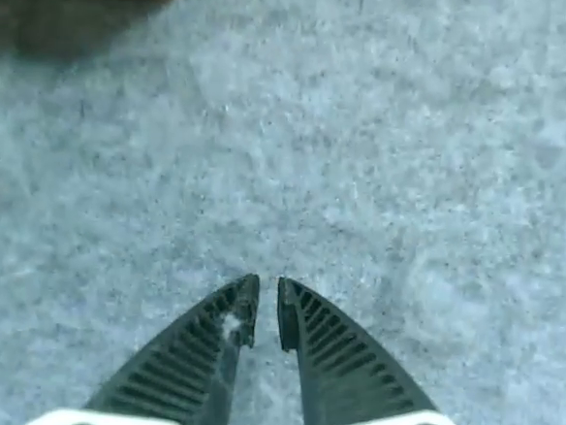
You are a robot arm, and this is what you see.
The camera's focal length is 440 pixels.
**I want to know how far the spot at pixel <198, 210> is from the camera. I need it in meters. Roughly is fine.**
Around 0.14 m

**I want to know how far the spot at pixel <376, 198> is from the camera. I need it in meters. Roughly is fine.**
Around 0.14 m

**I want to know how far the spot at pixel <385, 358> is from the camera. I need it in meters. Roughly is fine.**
Around 0.09 m

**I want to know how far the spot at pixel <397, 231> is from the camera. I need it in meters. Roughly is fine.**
Around 0.14 m

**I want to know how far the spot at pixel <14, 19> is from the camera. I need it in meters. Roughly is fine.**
Around 0.15 m

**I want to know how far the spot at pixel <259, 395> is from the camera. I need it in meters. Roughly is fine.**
Around 0.13 m

